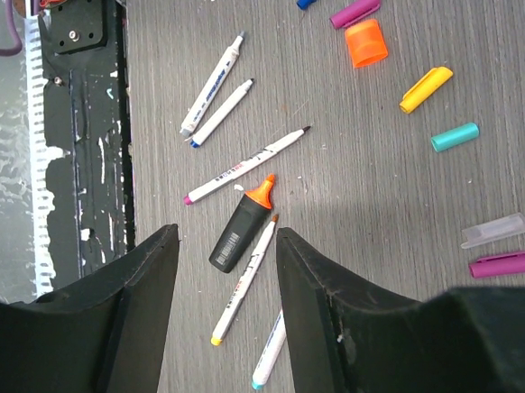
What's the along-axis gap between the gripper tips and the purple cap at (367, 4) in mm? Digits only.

220

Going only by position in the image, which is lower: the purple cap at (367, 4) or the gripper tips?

The gripper tips

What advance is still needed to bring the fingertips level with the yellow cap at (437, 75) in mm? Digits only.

159

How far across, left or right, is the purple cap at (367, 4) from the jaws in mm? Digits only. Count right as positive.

+114

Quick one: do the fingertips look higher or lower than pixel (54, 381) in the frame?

Higher

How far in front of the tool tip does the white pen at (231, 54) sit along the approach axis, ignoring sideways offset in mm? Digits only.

225

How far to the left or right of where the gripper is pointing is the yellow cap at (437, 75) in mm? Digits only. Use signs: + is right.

+161

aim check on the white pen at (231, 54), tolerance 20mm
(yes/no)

No

